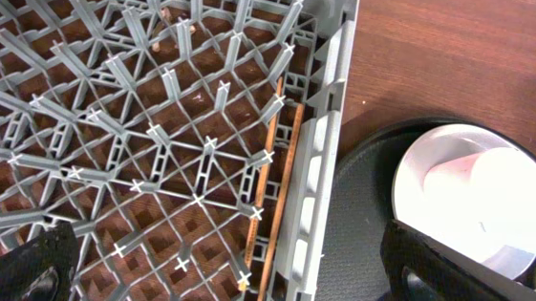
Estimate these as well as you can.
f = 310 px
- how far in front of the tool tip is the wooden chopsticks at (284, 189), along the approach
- That'd be 21.1 centimeters.
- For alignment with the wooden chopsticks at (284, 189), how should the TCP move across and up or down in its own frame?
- Go 5.9 centimeters right and 14.0 centimeters down.
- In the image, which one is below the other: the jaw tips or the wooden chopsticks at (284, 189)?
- In the image, the jaw tips are below the wooden chopsticks at (284, 189).
